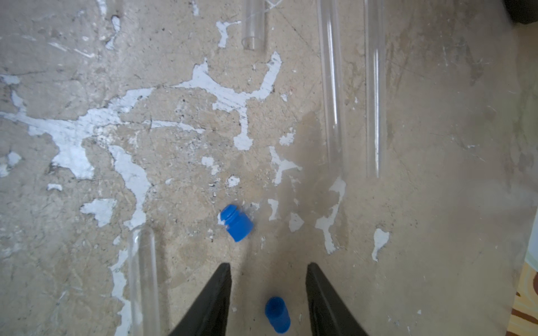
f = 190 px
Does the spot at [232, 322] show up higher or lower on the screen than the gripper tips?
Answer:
lower
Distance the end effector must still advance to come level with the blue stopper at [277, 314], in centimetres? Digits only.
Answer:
1.7
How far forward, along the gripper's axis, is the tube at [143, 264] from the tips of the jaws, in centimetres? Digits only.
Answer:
1.4
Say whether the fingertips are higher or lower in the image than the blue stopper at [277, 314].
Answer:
higher
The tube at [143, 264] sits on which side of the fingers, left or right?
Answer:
left
